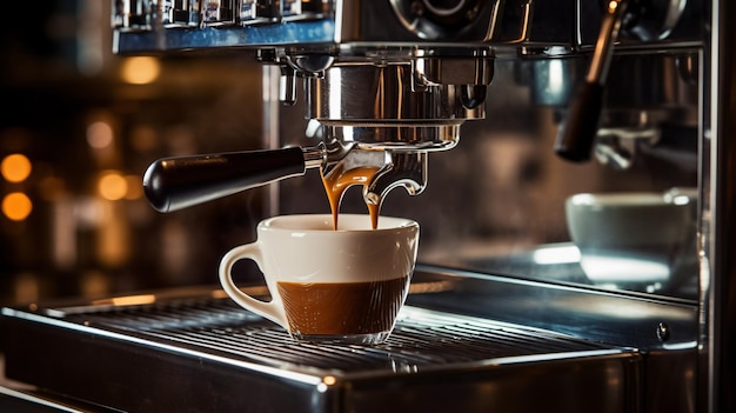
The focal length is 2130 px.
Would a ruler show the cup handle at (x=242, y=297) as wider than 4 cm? no
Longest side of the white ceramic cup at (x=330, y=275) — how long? approx. 10.1 cm
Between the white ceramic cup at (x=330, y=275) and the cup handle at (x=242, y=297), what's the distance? approx. 6.8 cm
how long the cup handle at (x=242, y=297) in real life approx. 5.2 cm
